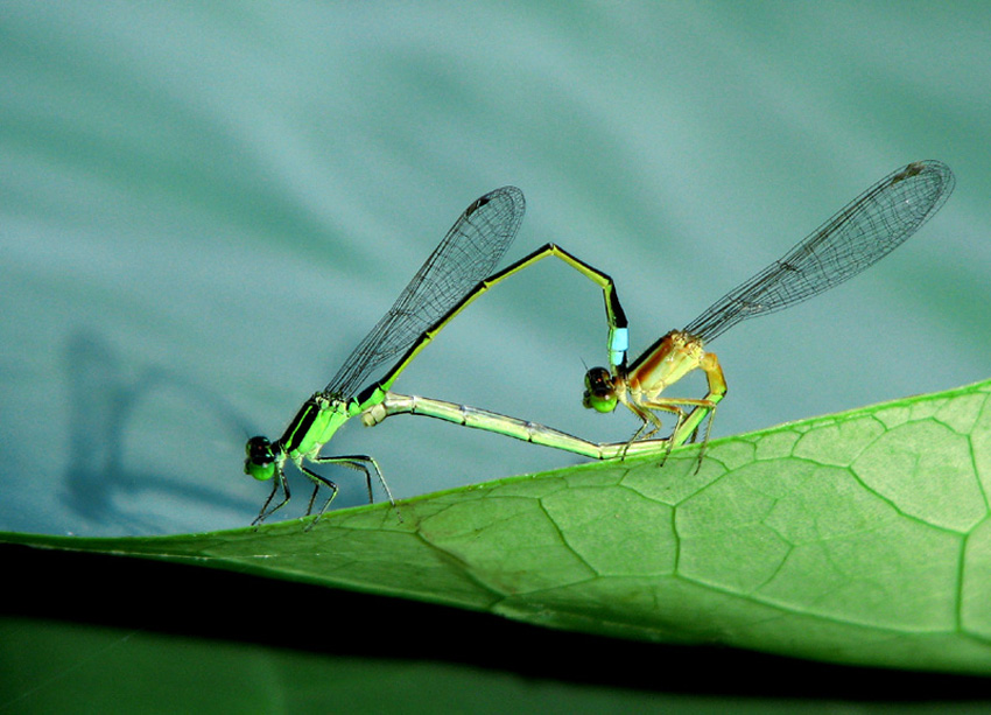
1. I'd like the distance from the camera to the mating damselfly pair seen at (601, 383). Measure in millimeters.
61 mm or so.
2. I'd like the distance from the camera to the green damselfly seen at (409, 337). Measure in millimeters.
66 mm or so.
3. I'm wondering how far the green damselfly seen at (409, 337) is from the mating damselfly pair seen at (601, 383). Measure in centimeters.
Looks like 1.2 cm.
